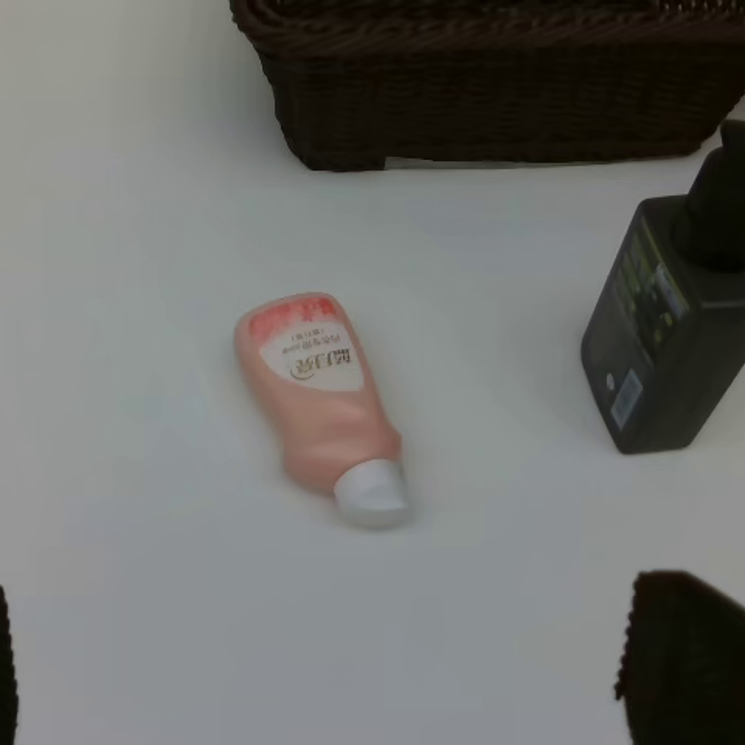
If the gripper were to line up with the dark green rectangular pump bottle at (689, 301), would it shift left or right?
right

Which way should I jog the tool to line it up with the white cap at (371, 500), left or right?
right

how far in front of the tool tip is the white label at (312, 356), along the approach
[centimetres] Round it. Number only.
28

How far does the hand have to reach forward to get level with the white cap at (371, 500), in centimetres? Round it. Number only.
23

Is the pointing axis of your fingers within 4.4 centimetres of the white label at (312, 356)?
No.

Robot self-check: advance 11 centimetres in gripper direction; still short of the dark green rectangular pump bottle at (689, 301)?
Yes.

